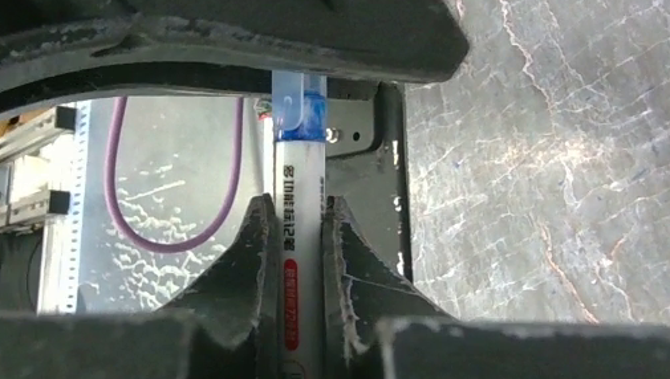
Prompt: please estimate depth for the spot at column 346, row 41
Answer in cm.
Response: Around 11 cm

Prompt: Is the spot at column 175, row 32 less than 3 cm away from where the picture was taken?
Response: No

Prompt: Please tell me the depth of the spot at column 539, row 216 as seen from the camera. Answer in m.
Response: Around 0.29 m

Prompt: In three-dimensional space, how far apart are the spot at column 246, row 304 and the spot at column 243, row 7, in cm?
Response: Around 5 cm

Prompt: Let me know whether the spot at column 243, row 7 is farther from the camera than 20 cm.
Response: No

